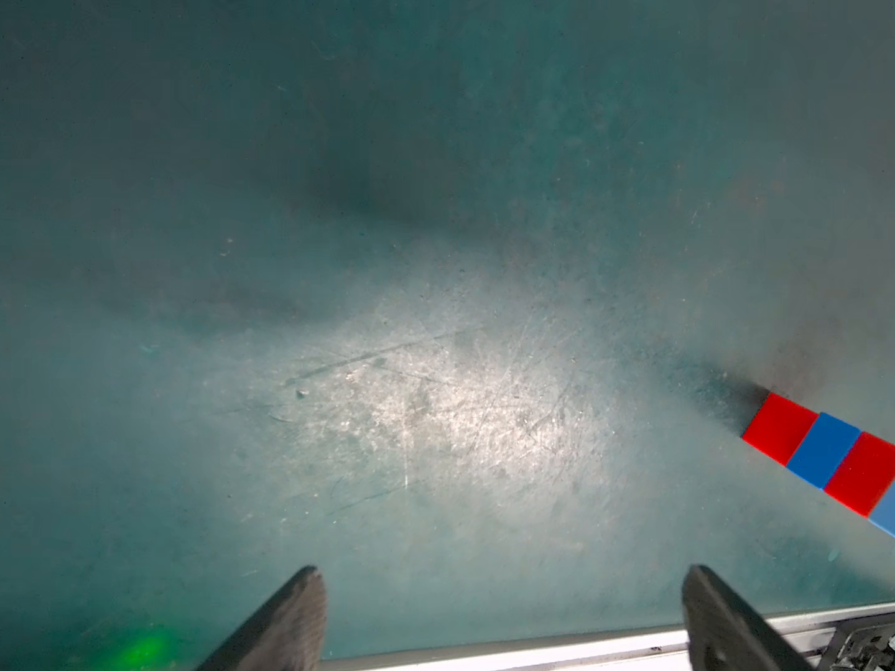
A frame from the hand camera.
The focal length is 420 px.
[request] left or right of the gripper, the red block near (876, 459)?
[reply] Right
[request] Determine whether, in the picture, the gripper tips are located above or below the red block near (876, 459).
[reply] Below
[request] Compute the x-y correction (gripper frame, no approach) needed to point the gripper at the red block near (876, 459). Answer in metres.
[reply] Right: 0.159 m, then down: 0.026 m
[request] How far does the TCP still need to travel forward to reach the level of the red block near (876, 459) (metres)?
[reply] 0.079 m
